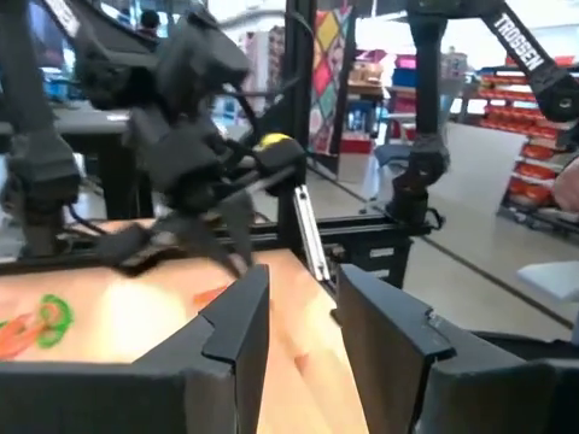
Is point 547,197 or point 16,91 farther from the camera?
point 547,197

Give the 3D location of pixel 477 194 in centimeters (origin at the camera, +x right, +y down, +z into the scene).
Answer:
(163.5, -19.4, 349.9)

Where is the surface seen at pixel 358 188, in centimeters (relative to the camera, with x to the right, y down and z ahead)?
(66.6, -27.4, 384.0)

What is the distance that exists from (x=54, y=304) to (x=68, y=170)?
0.561ft

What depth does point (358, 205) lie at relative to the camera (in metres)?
3.348

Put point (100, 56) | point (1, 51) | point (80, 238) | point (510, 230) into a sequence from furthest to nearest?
point (510, 230)
point (80, 238)
point (1, 51)
point (100, 56)

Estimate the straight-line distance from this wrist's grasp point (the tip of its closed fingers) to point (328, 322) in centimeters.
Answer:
36.0

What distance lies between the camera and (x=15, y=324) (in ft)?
1.299

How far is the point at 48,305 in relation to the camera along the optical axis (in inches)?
17.02

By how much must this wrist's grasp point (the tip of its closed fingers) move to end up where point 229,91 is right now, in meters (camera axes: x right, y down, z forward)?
(-0.056, -0.129, 0.226)

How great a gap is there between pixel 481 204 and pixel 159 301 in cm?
351.1

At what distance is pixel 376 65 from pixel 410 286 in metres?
3.541

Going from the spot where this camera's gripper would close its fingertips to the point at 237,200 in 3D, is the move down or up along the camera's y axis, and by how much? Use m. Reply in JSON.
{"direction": "up", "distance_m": 0.033}

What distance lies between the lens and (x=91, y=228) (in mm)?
573

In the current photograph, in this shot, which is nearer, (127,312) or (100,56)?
(100,56)

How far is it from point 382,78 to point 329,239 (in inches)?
184.81

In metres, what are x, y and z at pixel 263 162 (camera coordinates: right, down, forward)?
(-0.023, -0.047, 0.333)

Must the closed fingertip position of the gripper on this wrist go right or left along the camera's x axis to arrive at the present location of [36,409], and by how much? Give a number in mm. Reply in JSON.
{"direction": "left", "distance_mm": 27}

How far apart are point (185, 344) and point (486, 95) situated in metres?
4.251

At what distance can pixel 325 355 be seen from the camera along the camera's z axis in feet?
1.304

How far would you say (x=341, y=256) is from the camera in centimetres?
67.3

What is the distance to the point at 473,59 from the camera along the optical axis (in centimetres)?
370.9

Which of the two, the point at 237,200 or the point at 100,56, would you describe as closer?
the point at 237,200

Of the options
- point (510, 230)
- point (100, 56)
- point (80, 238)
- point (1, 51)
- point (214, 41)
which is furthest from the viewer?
point (510, 230)

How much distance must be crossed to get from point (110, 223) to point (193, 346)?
26.29 inches

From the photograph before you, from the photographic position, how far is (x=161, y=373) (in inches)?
1.33

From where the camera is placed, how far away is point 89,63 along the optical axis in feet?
1.145
